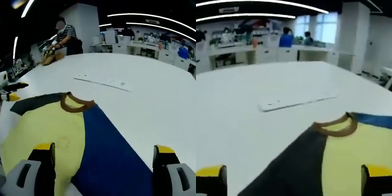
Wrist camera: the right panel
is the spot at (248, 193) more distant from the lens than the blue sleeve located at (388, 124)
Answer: Nope
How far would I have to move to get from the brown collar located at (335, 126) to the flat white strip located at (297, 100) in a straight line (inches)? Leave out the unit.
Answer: 6
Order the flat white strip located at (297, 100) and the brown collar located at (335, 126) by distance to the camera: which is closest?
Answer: brown collar
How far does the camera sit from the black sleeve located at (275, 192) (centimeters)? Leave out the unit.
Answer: 15
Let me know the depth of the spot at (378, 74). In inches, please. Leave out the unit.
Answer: 159
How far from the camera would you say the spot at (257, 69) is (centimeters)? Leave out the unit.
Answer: 73
